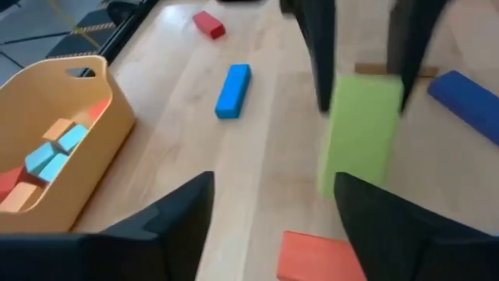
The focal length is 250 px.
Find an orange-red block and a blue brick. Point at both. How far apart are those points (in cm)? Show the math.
Orange-red block: at (317, 258), depth ≈ 15.2 cm
Blue brick: at (231, 98), depth ≈ 27.9 cm
Gap across the image ≈ 13.4 cm
Depth gap = 27.9 - 15.2 = 12.7 cm
Total distance = √(gap across the image² + depth gap²) = √(13.4² + 12.7²) = 18.5 cm
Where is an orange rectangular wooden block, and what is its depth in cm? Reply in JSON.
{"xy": [63, 124], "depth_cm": 29.9}
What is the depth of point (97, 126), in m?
0.256
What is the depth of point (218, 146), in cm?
26.3
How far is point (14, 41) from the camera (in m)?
3.153
